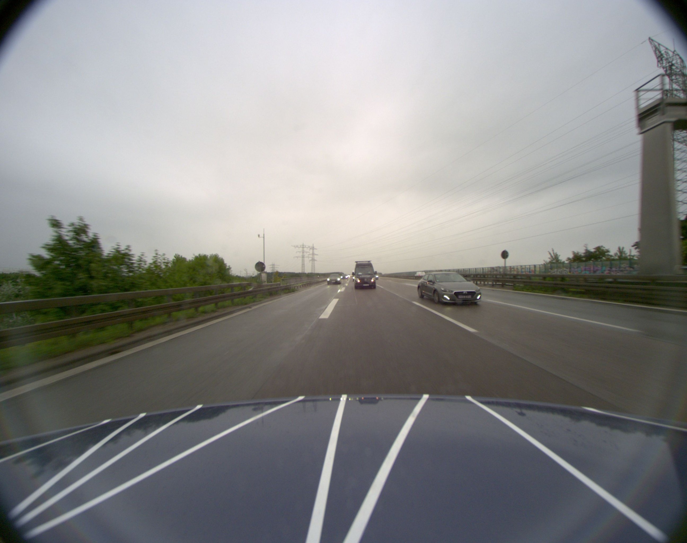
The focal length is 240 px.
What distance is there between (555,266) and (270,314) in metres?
45.6

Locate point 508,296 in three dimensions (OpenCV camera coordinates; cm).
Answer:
(926, 126, 1366)

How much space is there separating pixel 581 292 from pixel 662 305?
9.54 feet

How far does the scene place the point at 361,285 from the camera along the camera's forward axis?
24.1 m

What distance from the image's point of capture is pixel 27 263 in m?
9.51

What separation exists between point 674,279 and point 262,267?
19.4 metres

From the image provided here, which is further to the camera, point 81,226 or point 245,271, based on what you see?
point 245,271

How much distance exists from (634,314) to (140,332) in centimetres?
1550

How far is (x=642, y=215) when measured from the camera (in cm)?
1022

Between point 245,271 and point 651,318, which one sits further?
point 245,271

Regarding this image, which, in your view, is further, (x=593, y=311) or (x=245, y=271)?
(x=245, y=271)

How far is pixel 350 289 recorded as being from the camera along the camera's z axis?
23.9 meters

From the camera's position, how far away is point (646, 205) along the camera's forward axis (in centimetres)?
1010

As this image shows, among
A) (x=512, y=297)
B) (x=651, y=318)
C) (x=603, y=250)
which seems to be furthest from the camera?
(x=603, y=250)

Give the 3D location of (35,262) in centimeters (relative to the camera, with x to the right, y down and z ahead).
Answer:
(-1257, -47, 981)

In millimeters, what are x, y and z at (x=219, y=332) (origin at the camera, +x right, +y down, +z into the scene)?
(-3766, 1736, 7246)

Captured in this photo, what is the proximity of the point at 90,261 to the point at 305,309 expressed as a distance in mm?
8585

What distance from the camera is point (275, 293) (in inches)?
711

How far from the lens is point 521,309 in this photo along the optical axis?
9537 mm

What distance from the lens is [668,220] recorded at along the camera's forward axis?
9.40 m

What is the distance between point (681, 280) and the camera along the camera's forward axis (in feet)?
26.5

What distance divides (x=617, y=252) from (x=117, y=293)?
205 ft

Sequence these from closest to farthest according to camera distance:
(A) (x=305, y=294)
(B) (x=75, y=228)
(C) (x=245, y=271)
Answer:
(B) (x=75, y=228) < (A) (x=305, y=294) < (C) (x=245, y=271)
